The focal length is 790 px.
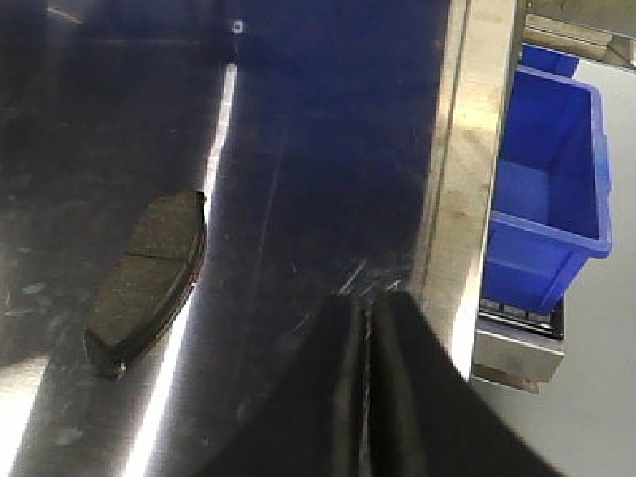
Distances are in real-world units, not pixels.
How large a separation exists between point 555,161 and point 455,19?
85.1 cm

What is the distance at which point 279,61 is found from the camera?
21.72 inches

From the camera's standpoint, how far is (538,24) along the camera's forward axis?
0.73 m

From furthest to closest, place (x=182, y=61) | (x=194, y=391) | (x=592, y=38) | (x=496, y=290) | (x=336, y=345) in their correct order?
1. (x=496, y=290)
2. (x=592, y=38)
3. (x=182, y=61)
4. (x=194, y=391)
5. (x=336, y=345)

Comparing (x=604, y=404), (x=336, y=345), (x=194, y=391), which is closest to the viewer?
(x=336, y=345)

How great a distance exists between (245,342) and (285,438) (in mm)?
310

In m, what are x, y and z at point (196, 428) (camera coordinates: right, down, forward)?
(-0.052, 0.081, 0.357)

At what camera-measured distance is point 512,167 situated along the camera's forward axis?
1410mm

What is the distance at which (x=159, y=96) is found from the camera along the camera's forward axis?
520mm

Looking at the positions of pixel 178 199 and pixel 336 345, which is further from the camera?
pixel 178 199

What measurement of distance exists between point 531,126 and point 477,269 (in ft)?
3.33

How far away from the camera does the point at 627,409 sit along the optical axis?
4.160 feet

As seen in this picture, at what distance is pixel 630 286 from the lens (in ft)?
4.71

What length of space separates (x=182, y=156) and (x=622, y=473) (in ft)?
3.21

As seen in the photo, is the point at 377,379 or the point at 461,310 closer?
the point at 377,379

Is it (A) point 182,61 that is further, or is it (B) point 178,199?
(A) point 182,61

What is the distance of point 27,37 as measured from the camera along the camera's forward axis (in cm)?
56.4

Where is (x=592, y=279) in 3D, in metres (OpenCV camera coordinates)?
(0.507, 0.076, 1.447)

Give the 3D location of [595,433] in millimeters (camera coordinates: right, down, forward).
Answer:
(430, 300, 1239)

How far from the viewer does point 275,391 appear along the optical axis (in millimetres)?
89

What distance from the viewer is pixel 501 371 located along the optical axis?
1.19 metres

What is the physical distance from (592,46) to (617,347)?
29.52 inches

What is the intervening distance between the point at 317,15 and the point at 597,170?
69.8 centimetres
